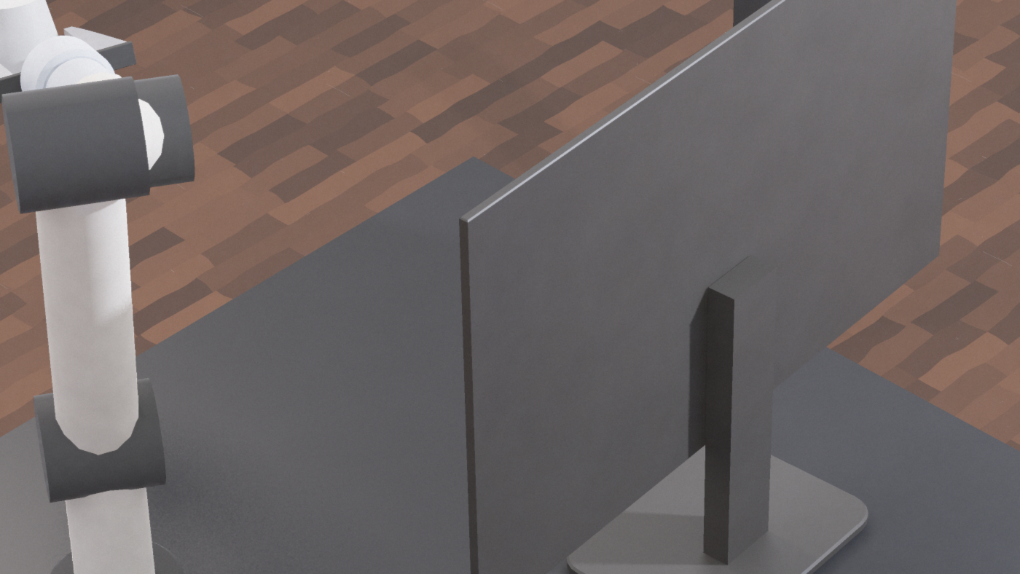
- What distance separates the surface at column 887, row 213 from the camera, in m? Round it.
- Approx. 2.9m.
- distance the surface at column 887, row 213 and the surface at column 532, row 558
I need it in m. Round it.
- Approx. 0.5m.
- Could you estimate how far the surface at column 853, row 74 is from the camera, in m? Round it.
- Approx. 2.7m.
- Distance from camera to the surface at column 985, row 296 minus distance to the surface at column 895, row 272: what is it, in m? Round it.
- Approx. 1.2m.
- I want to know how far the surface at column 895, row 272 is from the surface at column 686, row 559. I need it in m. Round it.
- Approx. 0.3m.
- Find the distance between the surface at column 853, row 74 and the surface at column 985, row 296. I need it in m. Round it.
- Approx. 1.4m.
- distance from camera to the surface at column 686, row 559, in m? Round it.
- Approx. 2.8m.
